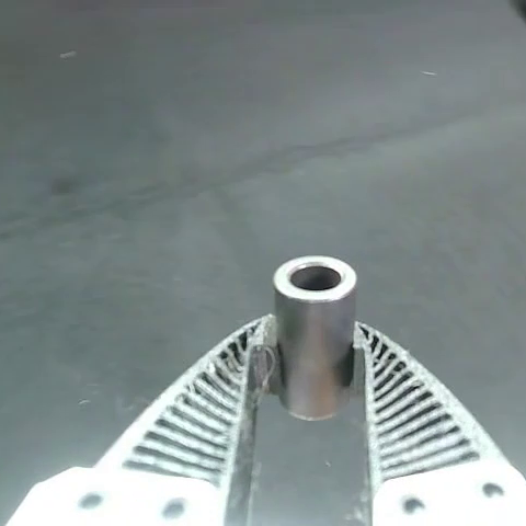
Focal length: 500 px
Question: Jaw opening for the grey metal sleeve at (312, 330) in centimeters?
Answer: 1.9 cm

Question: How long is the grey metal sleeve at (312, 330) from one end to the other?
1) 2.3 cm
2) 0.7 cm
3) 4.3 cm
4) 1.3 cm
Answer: 3)

